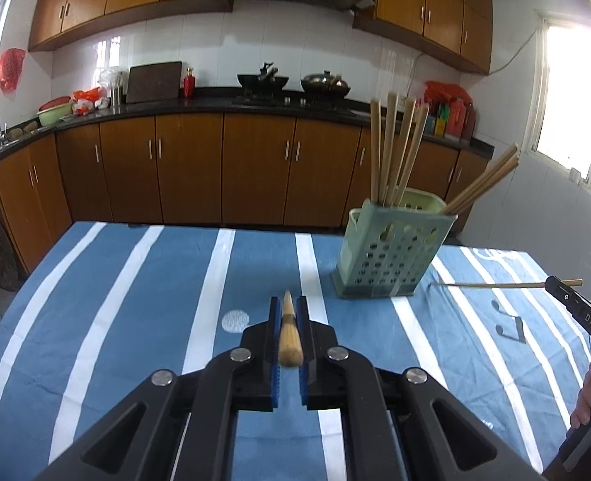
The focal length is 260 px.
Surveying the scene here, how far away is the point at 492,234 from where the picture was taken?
156.0cm

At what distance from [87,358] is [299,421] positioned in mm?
239

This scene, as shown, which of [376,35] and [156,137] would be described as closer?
[156,137]

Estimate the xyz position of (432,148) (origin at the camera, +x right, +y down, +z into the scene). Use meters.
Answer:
(0.914, -0.613, 1.447)

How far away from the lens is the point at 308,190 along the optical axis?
1514 mm

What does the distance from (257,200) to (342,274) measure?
48.49 inches

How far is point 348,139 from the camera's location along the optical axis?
1364mm

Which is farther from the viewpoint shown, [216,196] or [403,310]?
[216,196]

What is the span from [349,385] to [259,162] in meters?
1.405

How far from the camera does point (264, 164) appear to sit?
1377 millimetres

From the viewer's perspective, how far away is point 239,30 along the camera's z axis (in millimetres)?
1324

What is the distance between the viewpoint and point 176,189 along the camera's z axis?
4.487ft

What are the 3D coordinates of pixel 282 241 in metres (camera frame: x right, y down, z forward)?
(-0.023, 0.002, 0.437)

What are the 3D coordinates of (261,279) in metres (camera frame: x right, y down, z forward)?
(-0.048, 0.054, 0.352)

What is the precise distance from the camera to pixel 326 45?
1475mm

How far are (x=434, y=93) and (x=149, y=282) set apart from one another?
228.3cm

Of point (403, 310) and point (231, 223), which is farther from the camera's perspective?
point (231, 223)

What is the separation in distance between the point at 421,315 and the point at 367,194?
1348 mm

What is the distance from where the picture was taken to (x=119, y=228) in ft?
1.288

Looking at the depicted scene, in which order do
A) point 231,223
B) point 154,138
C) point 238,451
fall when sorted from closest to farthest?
point 238,451, point 154,138, point 231,223

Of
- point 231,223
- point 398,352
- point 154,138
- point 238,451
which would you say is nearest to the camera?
point 238,451

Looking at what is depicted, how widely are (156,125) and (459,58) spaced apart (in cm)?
220.7

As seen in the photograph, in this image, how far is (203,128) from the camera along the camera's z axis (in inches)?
47.22
